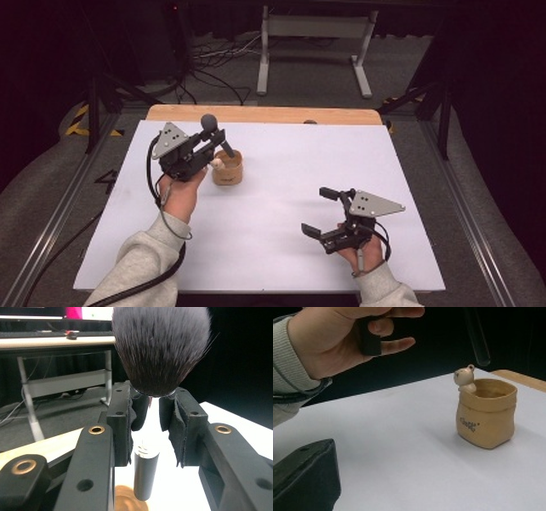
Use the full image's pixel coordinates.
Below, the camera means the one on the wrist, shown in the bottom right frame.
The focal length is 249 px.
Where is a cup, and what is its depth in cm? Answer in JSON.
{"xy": [486, 413], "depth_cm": 31.7}
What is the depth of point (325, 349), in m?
0.268
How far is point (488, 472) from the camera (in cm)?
30.0
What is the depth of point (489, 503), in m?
0.256
